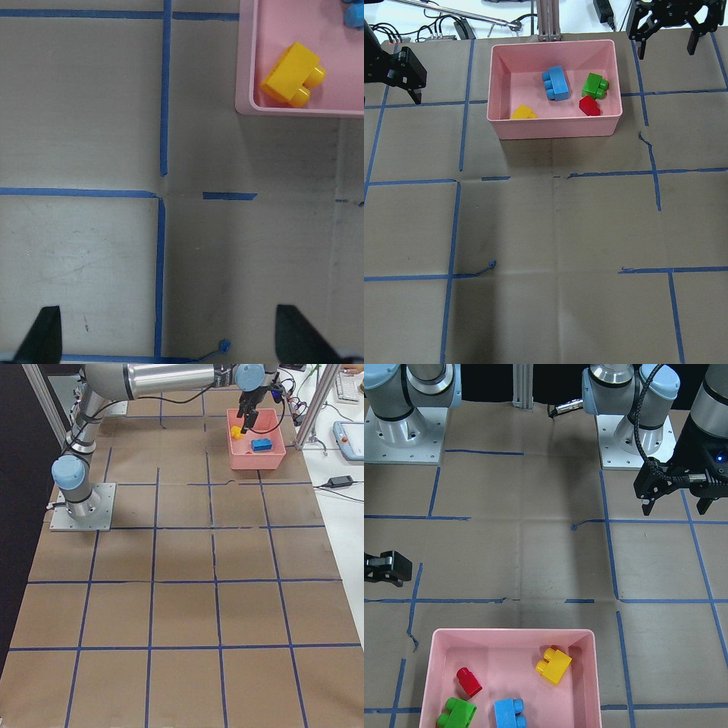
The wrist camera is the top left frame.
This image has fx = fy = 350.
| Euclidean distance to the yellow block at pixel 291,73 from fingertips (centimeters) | 37.7 |
